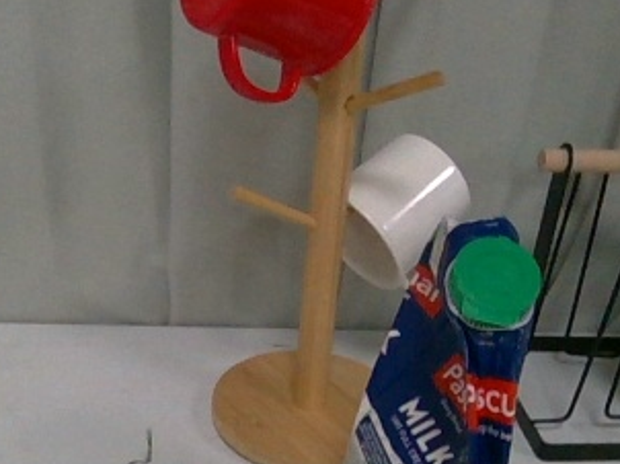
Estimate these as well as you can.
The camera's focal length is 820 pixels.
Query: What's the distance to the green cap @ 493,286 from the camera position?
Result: Approximately 28.1 centimeters.
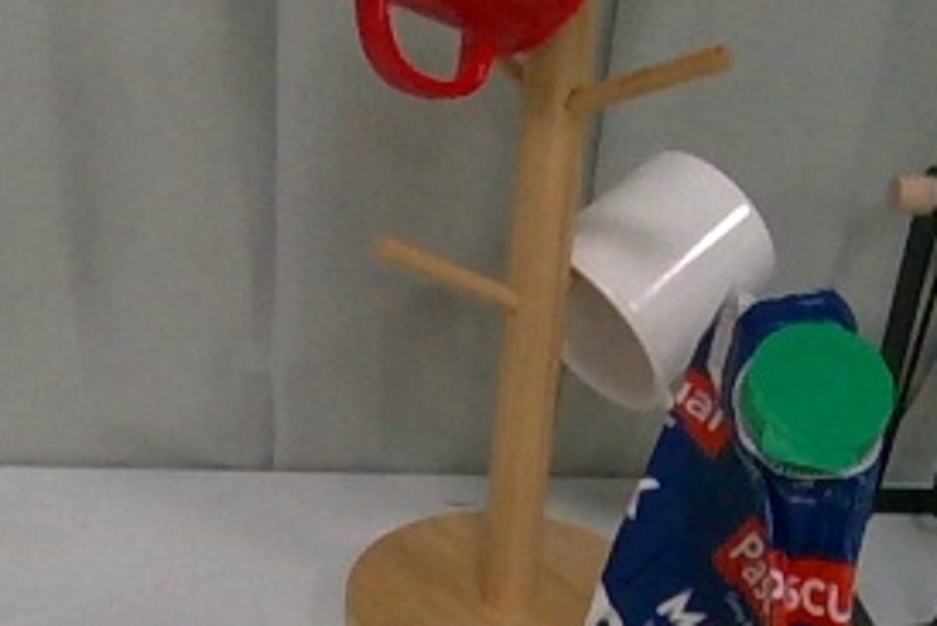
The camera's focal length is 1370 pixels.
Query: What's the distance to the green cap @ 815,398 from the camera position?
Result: Approximately 28.1 centimeters.
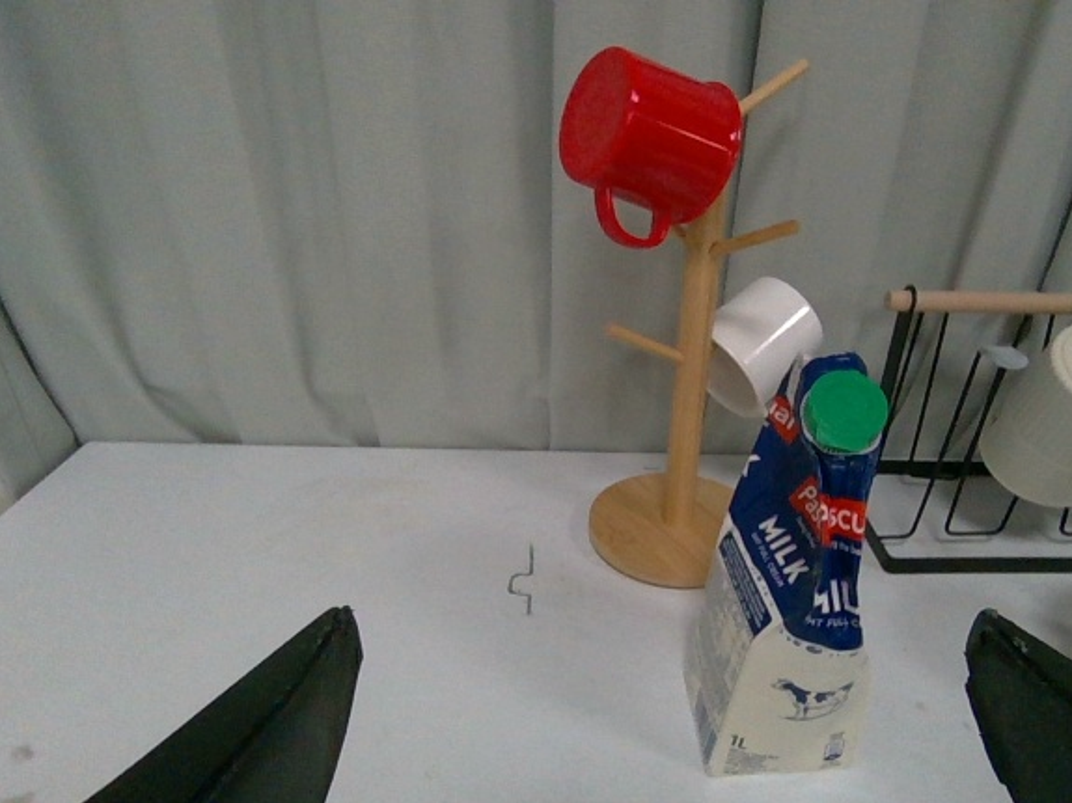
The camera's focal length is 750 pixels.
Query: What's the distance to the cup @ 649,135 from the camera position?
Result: Approximately 35.8 centimeters.
